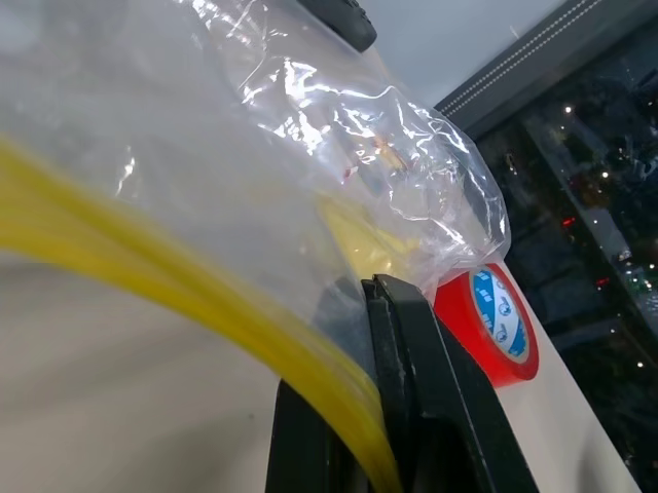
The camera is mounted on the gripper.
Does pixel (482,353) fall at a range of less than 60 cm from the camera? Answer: yes
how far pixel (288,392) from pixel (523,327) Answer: approximately 33.0 cm
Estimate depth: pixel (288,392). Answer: approximately 6.3 cm
